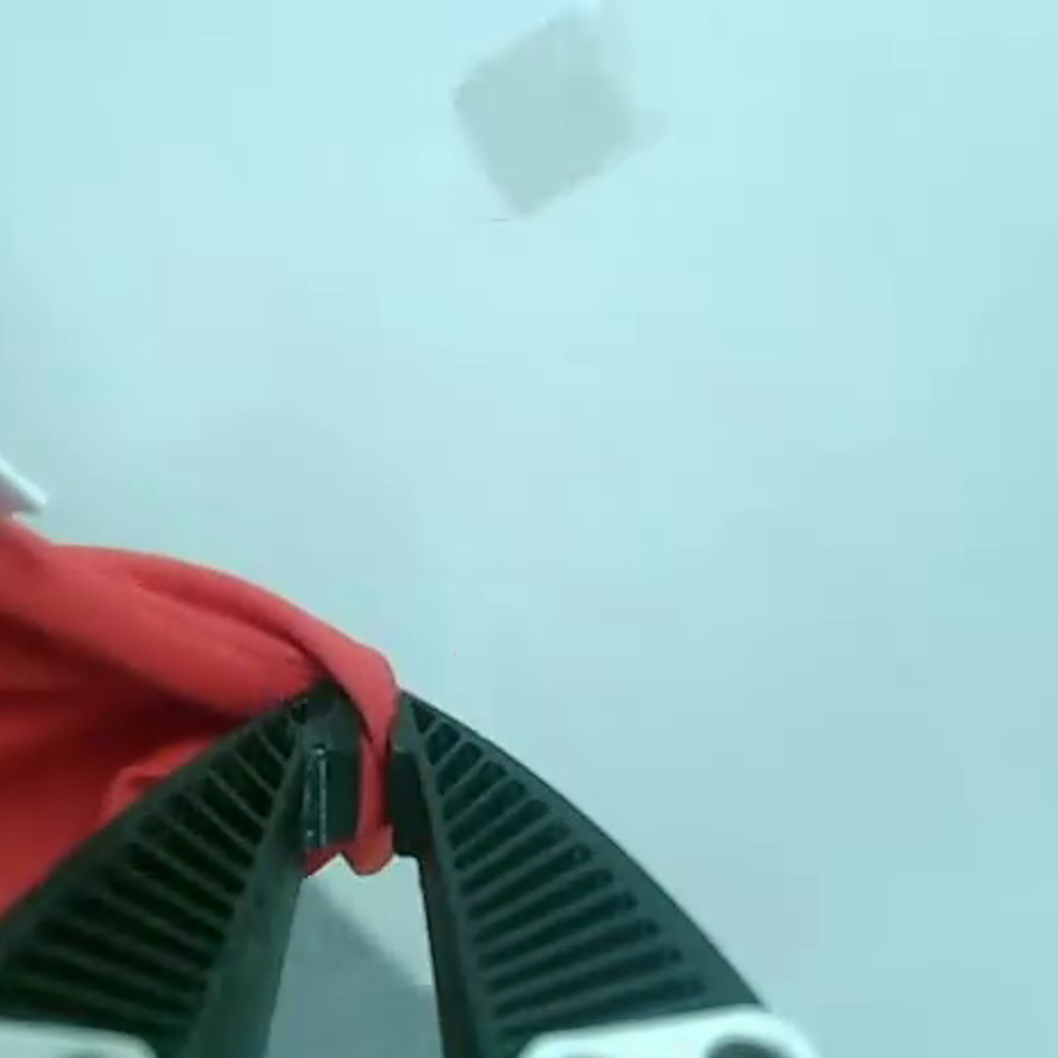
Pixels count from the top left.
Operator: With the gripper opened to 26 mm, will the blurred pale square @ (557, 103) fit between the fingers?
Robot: No.
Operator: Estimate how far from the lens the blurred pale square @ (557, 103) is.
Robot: 42.3 cm.
